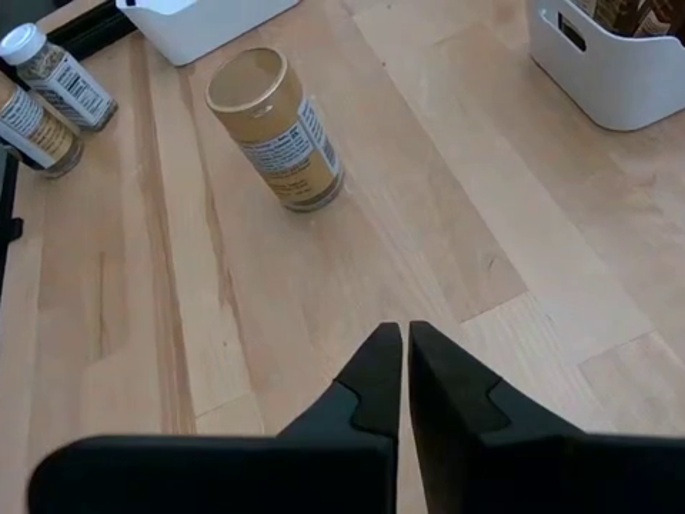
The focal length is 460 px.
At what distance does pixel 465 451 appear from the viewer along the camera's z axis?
60 millimetres

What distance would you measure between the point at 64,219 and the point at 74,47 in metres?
0.298

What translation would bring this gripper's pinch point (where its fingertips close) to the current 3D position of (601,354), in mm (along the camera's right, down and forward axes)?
(128, 35, 138)

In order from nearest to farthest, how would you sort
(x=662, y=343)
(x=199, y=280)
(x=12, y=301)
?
(x=662, y=343), (x=199, y=280), (x=12, y=301)

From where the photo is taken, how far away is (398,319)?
297 mm

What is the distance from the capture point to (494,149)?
13.24 inches

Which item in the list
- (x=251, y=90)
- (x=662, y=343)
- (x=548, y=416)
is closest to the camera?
(x=548, y=416)

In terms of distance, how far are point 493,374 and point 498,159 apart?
11.23 inches

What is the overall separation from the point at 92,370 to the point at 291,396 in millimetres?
176

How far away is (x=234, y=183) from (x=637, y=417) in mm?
340

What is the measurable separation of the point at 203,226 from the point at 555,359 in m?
0.292

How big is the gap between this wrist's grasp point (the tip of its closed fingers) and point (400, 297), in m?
0.197

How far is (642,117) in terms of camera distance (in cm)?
29.1

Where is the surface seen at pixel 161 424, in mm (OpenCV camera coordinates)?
(-124, 115, 318)

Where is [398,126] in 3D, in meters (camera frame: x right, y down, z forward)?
(0.047, -0.108, 0.379)

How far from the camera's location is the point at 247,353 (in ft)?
1.059

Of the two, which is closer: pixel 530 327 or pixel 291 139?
pixel 530 327

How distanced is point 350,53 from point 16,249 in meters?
0.389

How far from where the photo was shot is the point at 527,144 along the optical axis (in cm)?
32.8

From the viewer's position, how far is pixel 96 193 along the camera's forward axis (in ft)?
1.554

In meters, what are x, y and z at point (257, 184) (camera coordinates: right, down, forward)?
(-0.073, -0.062, 0.401)

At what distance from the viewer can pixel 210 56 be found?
1.733 ft

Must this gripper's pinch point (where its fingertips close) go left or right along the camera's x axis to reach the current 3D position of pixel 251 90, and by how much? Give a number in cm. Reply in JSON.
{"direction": "left", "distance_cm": 7.1}

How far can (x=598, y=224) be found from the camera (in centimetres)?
28.2

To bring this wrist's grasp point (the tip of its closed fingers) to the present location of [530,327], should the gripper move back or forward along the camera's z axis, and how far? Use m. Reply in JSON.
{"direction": "forward", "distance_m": 0.158}

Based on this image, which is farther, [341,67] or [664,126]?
[341,67]

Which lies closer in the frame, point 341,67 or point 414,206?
point 414,206
